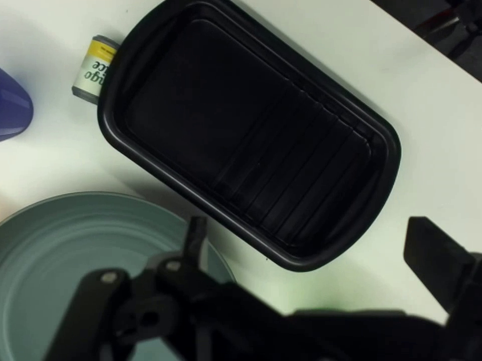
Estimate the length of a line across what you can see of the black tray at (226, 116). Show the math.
Real span ≈ 26.1 cm
Edges: (124, 40), (373, 219)
Span in the image = √((373 − 124)² + (219 − 40)²) = 307 px
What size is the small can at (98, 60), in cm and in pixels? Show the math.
Real span ≈ 5.6 cm
Edges: (83, 98), (108, 38)
Span in the image = √((108 − 83)² + (98 − 38)²) = 65 px
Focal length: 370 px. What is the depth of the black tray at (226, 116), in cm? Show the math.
Distance = focal length × real span / span in the image = 370 × 26.1 / 307 = 31.5 cm
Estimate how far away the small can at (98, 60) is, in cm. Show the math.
Distance = focal length × real span / span in the image = 370 × 5.6 / 65 = 31.9 cm
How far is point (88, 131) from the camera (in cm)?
33.9
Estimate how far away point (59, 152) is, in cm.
34.0
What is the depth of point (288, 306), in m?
0.35
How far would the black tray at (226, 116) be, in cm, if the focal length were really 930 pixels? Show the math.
Distance = focal length × real span / span in the image = 930 × 26.1 / 307 = 79.1 cm
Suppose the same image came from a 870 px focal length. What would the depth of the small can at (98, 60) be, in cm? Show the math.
Distance = focal length × real span / span in the image = 870 × 5.6 / 65 = 75.0 cm
